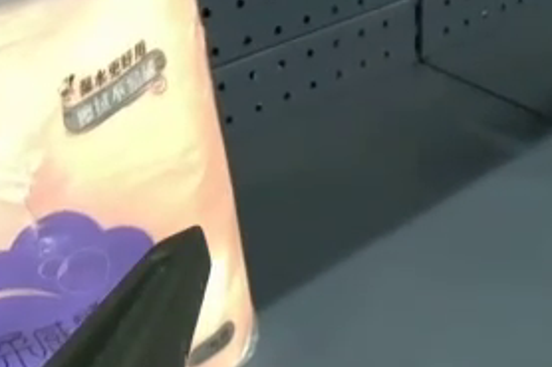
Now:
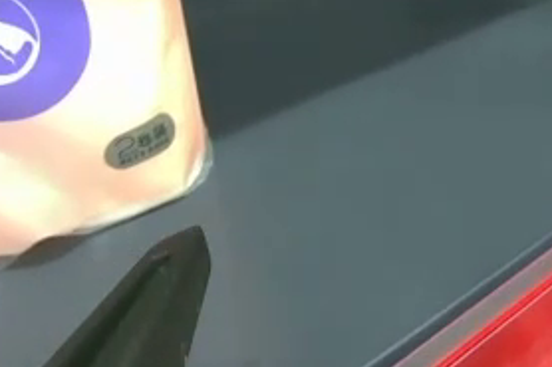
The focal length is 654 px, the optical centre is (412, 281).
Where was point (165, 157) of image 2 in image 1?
[227, 349]
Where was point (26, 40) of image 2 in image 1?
hidden
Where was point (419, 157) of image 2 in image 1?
[422, 330]
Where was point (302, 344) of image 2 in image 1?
out of view
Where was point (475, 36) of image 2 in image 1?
[468, 195]
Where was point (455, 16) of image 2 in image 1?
[451, 171]
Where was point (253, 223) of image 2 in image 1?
out of view
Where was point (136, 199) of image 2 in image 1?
out of view
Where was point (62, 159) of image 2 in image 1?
out of view
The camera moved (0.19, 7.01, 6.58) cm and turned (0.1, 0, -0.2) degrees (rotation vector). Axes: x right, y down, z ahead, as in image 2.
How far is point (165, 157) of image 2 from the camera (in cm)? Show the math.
Same point in image 1: (227, 349)
Lens distortion: small
Corrected for the turn = (227, 349) rotated by (-0.1, 0, 0.2) degrees = (227, 350)
Shift in y = 350 - 157 = 193 px
Pixels from centre = 350 - 281 = 69 px
Depth = (focal length * move down - pixels from centre * move ahead) / shift = (654 * 7.01 - 69 * 6.58) / 193 = (4584.54 - 454.02) / 193 = 4130.52 / 193 = 21.4 cm
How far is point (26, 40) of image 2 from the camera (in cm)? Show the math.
Same point in image 1: hidden, so can't triangulate
Depth by eye ≈ 16.4 cm
